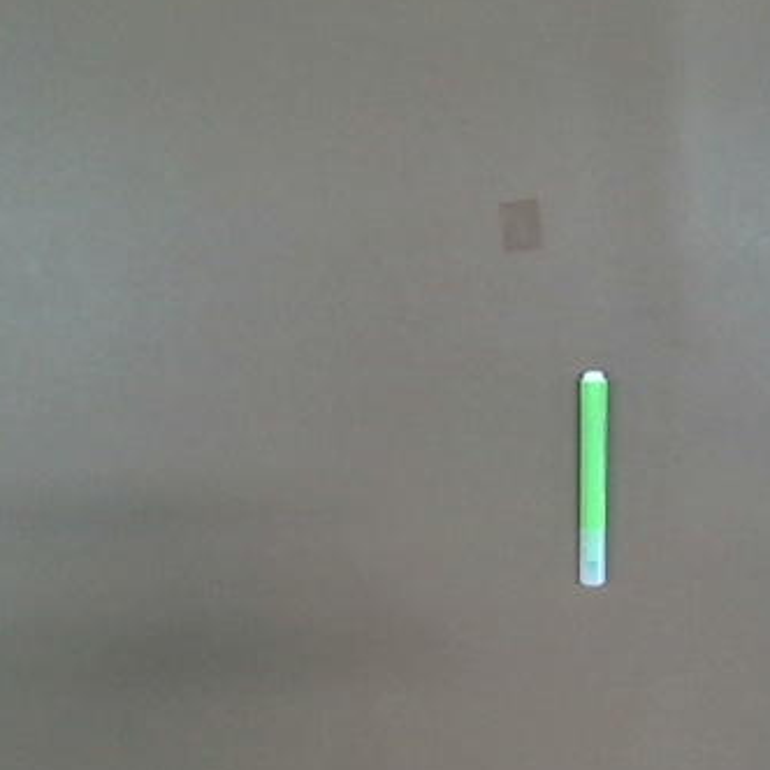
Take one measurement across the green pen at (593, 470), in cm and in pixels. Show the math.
Physical size ~ 13.3 cm
Edges: (593, 372), (593, 585)
Size in the image = 585 - 372 = 213 px
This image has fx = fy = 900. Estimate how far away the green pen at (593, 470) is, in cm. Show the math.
Distance from the camera = focal length * physical size / size in the image = 900 * 13.3 / 213 = 56.2 cm
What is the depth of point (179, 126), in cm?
52.9
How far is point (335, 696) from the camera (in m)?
0.577
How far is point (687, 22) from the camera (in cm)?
52.3
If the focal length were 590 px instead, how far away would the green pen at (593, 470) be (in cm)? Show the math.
Distance from the camera = focal length * physical size / size in the image = 590 * 13.3 / 213 = 36.8 cm
